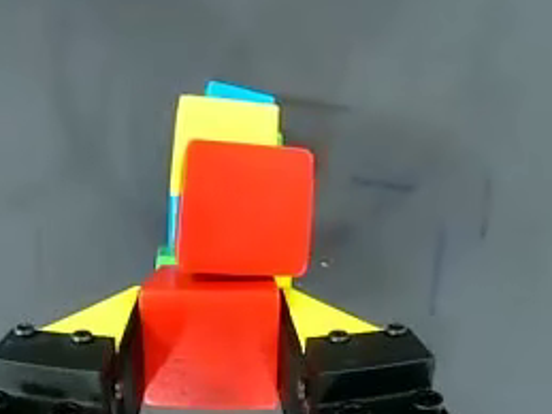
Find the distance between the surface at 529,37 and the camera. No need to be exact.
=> That's 266 millimeters.
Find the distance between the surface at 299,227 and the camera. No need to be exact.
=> That's 102 millimeters.
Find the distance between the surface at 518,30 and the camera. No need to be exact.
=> That's 264 millimeters.
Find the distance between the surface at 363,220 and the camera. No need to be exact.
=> That's 234 millimeters.
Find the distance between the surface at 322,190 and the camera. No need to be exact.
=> That's 229 millimeters.
